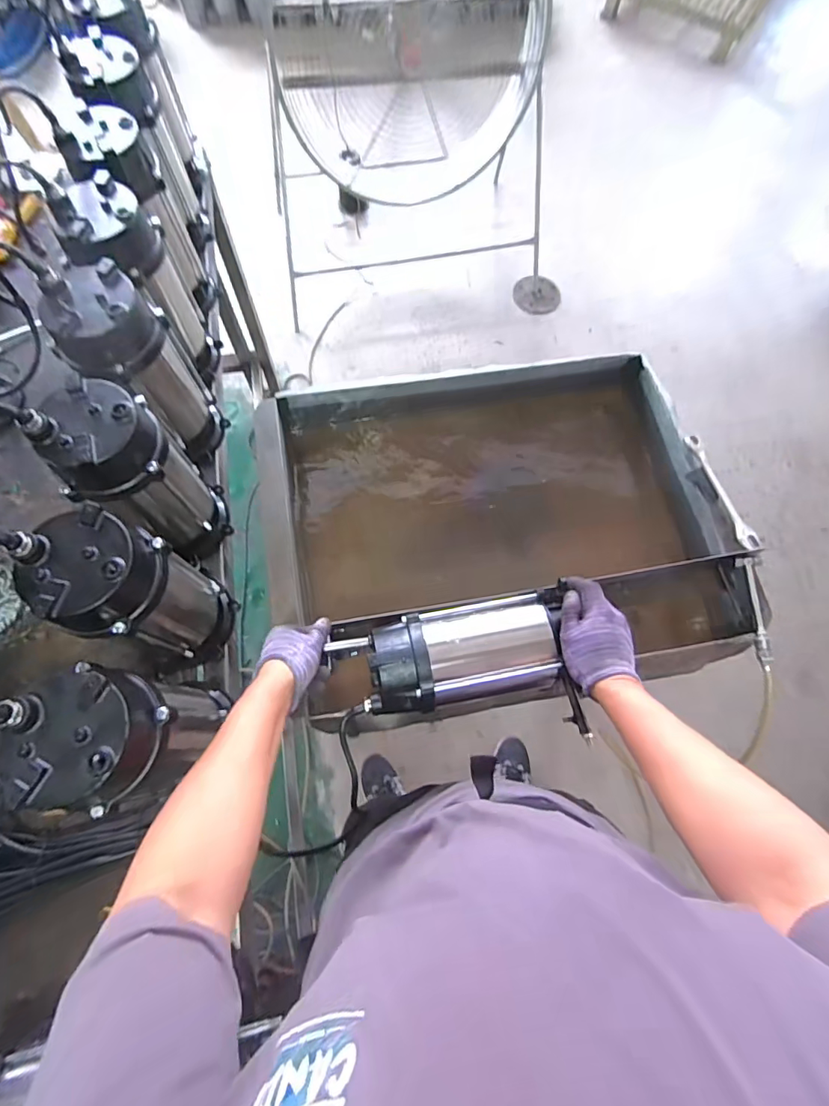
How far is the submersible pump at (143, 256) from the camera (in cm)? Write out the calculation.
Edges: (47, 192), (218, 363)
Physical size: about 37.1 cm
Size in pixels = sqrt((218 - 47)^2 + (363 - 192)^2) = 242 px
Focal length: about 490 px
Depth = focal length * physical size / size in pixels = 490 * 37.1 / 242 = 75.1 cm
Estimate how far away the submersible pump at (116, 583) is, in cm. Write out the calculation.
Edges: (0, 532), (224, 645)
Physical size: about 30.7 cm
Size in pixels = sqrt((224 - 0)^2 + (645 - 532)^2) = 251 px
Depth = focal length * physical size / size in pixels = 490 * 30.7 / 251 = 59.9 cm
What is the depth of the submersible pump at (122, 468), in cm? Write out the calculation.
Edges: (59, 389), (200, 559)
Physical size: about 29.4 cm
Size in pixels = sqrt((200 - 59)^2 + (559 - 389)^2) = 221 px
Depth = focal length * physical size / size in pixels = 490 * 29.4 / 221 = 65.2 cm
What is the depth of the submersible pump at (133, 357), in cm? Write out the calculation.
Edges: (47, 269), (217, 448)
Physical size: about 35.5 cm
Size in pixels = sqrt((217 - 47)^2 + (448 - 269)^2) = 247 px
Depth = focal length * physical size / size in pixels = 490 * 35.5 / 247 = 70.4 cm
